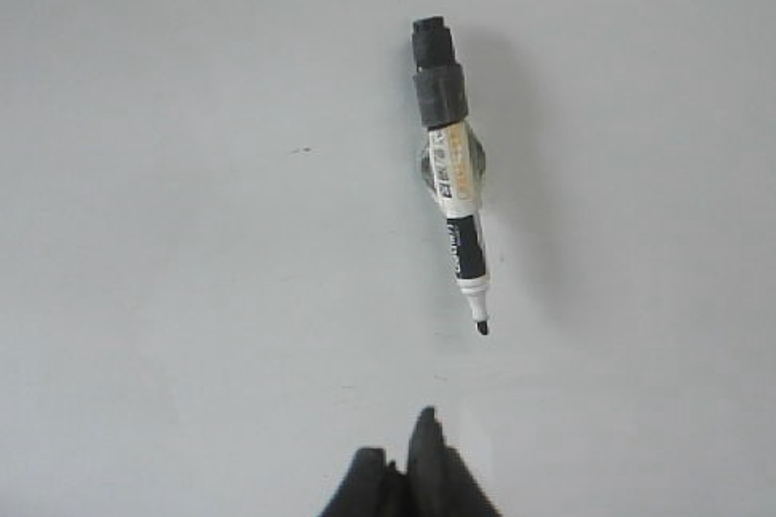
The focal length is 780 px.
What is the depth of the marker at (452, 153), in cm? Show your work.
Physical span ≈ 12.1 cm
Opposite edges: (438, 16), (468, 303)
Apparent span = √((468 - 438)² + (303 - 16)²) = 289 px
Depth = focal length · physical span / apparent span = 780 · 12.1 / 289 = 32.7 cm
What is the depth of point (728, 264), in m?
0.378
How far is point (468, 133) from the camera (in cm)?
33.0
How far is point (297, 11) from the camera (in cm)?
32.5
